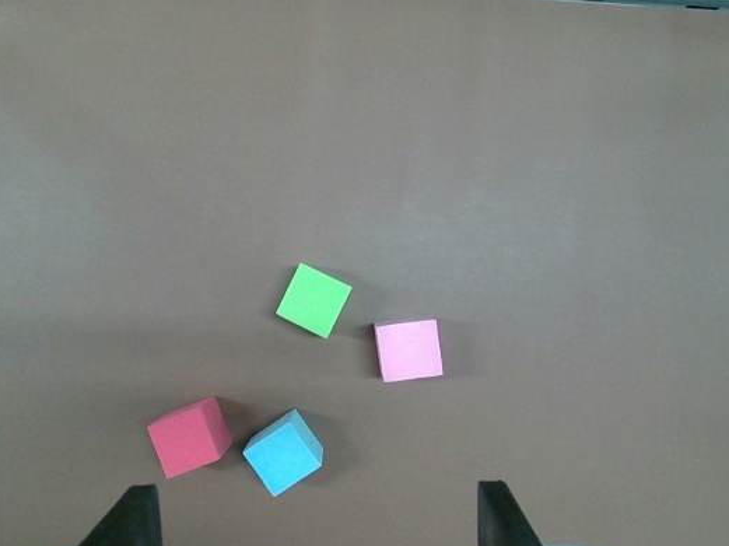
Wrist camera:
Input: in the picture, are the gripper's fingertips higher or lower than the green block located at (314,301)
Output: lower
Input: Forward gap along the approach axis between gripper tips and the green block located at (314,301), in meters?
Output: 0.401
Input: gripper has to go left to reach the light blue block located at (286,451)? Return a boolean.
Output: true
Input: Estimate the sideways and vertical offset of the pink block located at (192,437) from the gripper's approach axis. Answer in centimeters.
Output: 15.6 left; 13.6 down
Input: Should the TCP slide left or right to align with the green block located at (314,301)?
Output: left
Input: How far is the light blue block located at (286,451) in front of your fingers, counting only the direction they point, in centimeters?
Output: 38.5
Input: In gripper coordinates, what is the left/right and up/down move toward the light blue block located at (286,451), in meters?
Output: 0.058 left; 0.150 down
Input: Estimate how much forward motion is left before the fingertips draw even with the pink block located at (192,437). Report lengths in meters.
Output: 0.389
